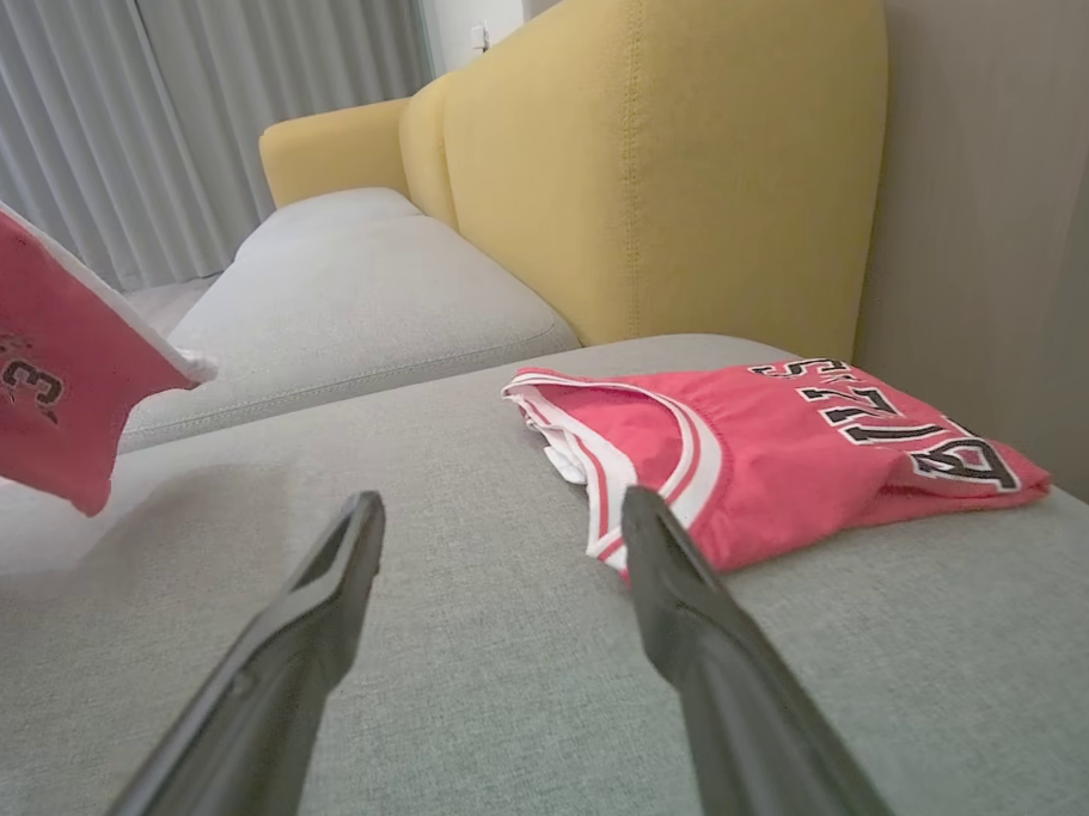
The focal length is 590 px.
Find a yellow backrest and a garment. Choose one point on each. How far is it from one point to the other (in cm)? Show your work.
Yellow backrest: at (661, 124), depth ≈ 53.7 cm
Garment: at (788, 453), depth ≈ 26.1 cm
Gap across the image ≈ 30.7 cm
Depth gap = 53.7 − 26.1 = 27.6 cm
Total distance = √(gap across the image² + depth gap²) = √(30.7² + 27.6²) = 41.3 cm
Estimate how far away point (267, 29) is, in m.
2.93
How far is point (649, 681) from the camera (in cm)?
20.3
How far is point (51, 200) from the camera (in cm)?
304.3
